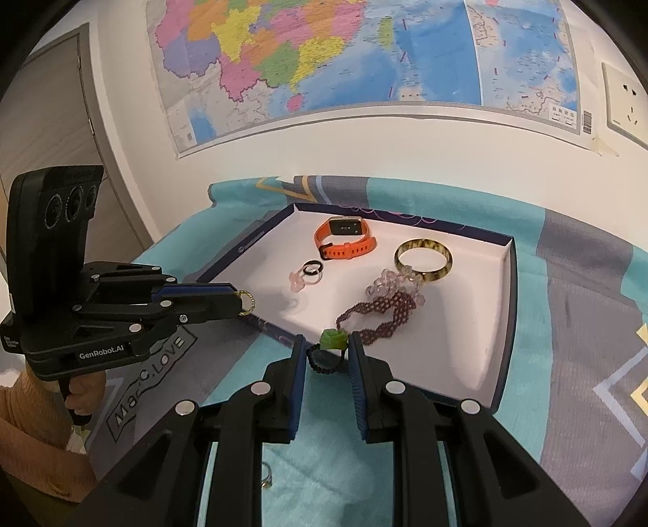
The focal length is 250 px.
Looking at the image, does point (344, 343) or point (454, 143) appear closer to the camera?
point (344, 343)

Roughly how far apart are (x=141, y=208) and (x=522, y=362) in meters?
1.597

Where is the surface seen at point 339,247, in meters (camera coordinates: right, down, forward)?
(0.015, -0.036, 0.265)

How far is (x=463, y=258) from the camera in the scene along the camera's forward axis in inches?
9.27

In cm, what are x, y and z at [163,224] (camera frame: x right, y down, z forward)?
(-84.1, -29.0, 106.9)

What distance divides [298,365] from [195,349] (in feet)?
0.584

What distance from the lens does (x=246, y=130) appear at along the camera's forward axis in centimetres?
41.2

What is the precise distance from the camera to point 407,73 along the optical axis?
215mm

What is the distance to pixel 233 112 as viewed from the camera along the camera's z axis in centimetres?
39.5

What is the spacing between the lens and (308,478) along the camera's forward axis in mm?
121

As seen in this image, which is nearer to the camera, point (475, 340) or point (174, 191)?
point (475, 340)

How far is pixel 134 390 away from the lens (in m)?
0.185

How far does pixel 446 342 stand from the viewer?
0.572 ft

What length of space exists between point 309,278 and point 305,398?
5.12 inches

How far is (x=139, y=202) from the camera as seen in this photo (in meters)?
1.060

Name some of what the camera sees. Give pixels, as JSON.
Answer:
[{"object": "black band", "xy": [333, 340]}, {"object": "silver ring", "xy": [265, 480]}]

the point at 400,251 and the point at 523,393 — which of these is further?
the point at 400,251

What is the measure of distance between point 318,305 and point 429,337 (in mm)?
105
